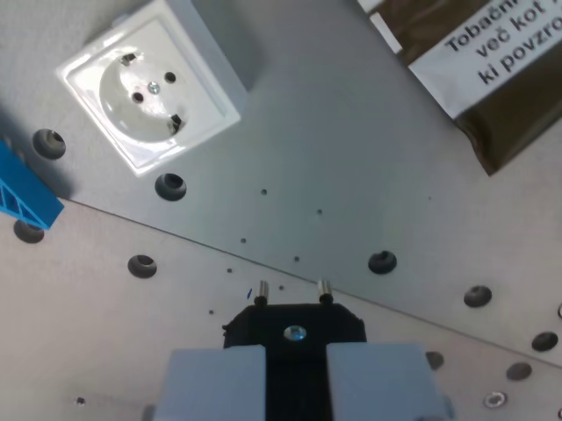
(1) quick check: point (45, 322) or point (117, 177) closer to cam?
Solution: point (117, 177)
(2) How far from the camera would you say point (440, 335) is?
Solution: roughly 368 millimetres
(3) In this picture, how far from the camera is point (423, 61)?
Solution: roughly 275 millimetres
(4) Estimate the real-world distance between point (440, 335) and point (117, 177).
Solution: roughly 236 millimetres
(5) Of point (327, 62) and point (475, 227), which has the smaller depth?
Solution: point (327, 62)
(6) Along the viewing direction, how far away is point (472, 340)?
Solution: roughly 371 millimetres
